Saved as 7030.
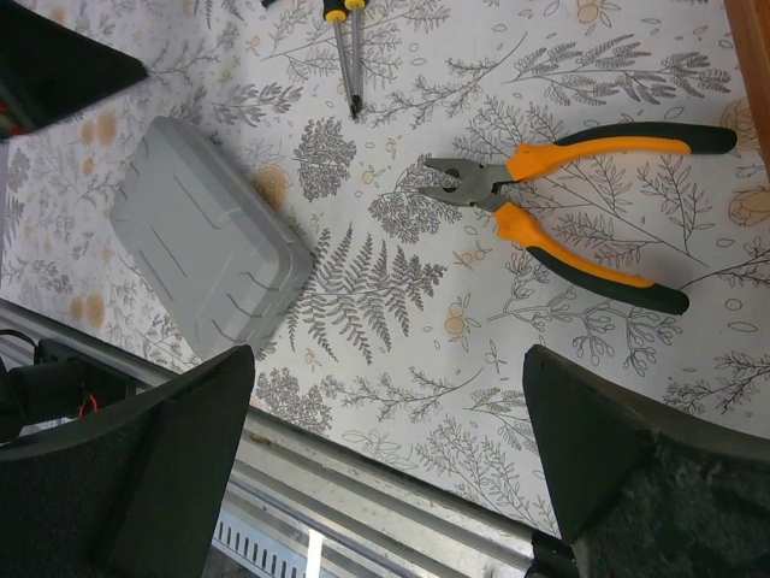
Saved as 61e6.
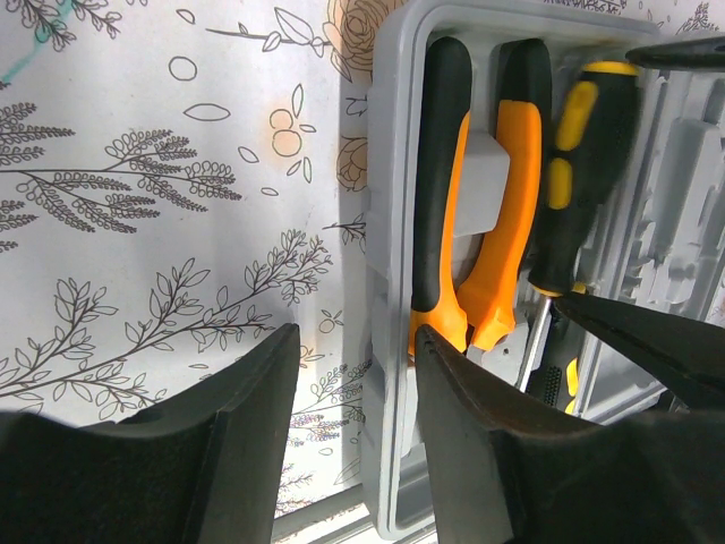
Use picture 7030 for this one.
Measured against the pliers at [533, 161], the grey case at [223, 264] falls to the left in the image.
